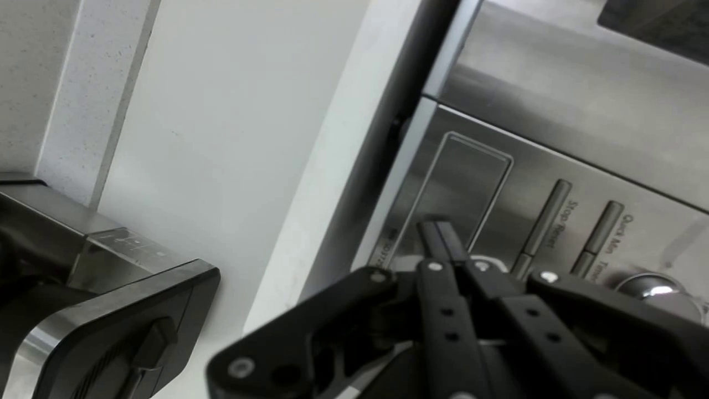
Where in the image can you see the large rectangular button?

[465, 177]

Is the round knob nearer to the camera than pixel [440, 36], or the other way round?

round knob

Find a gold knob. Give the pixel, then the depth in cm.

Gold knob not visible.

